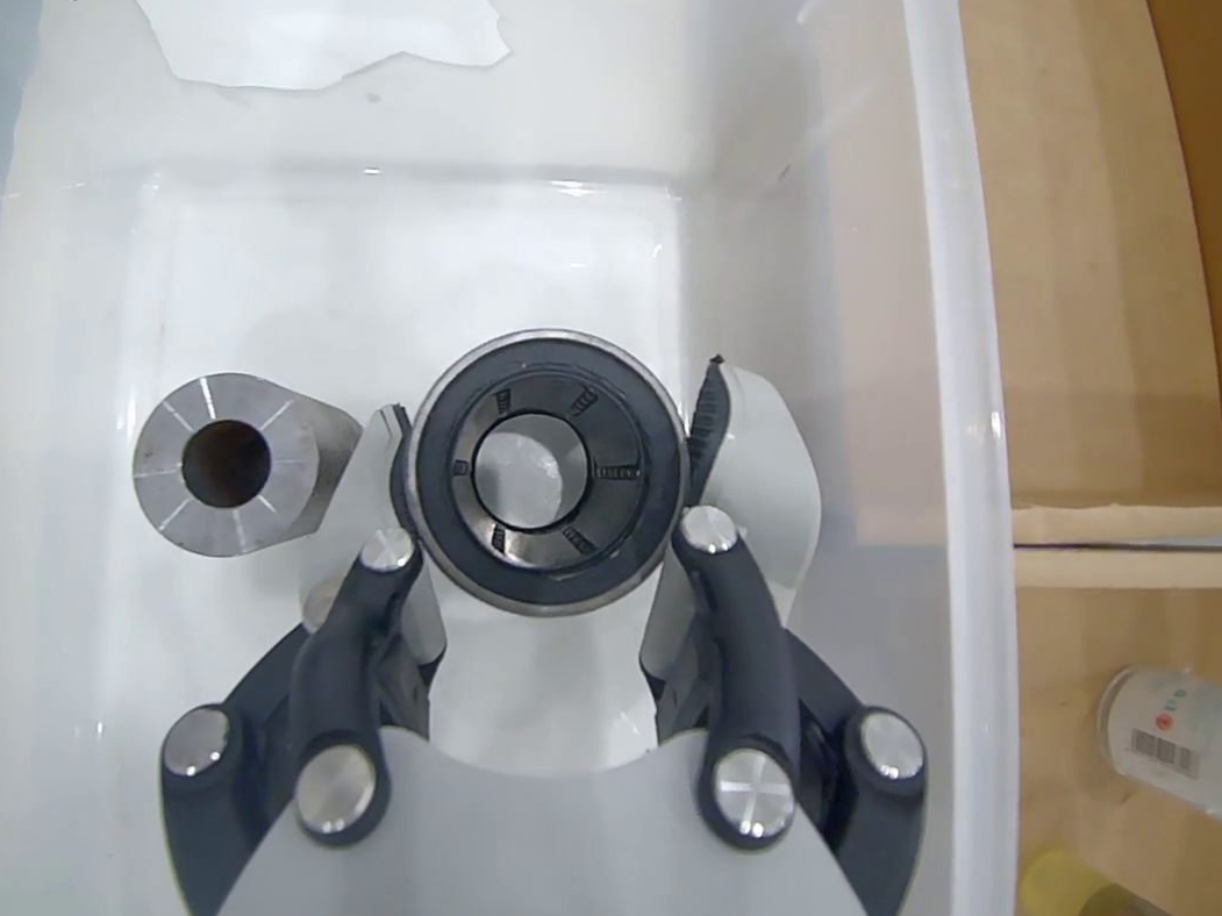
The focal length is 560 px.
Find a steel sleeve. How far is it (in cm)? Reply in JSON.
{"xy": [223, 478], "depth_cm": 11.8}
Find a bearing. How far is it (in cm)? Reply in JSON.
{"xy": [548, 560], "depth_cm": 9.7}
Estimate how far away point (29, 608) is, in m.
0.15
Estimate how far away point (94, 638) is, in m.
0.15
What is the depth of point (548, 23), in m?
0.12
